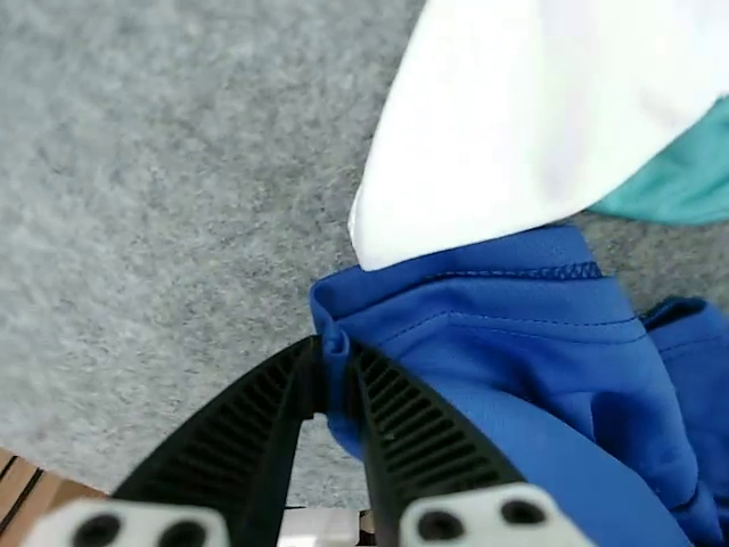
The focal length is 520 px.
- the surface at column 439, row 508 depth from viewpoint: 74mm.
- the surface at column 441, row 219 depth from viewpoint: 113mm.
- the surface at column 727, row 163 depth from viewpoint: 116mm.
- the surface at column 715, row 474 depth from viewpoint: 171mm.
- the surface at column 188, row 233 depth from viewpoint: 146mm.
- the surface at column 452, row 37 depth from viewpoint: 96mm.
